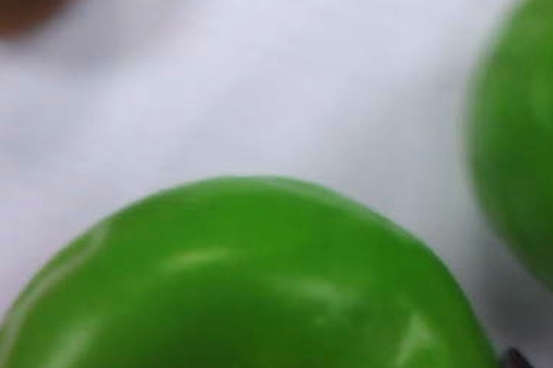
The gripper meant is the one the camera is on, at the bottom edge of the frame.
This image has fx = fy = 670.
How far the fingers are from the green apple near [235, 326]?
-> 17 mm.
